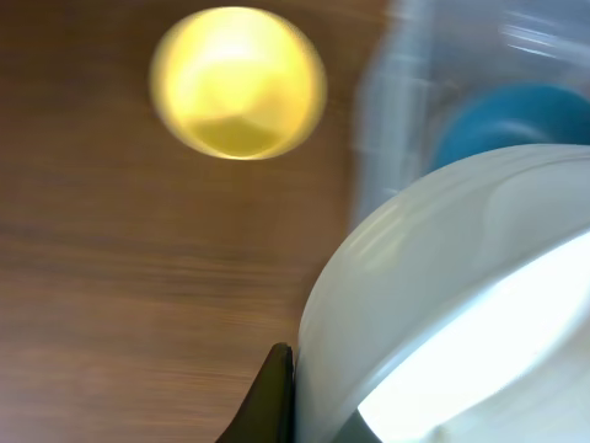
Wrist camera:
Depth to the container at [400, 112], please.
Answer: 37.3 centimeters
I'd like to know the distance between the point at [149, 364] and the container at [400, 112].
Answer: 31.0 centimeters
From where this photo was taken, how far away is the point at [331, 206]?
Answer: 35.7 centimeters
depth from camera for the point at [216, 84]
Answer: 34.6 centimeters
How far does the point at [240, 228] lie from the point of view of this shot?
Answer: 34.1 centimeters
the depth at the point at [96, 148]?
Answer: 32.7 centimeters
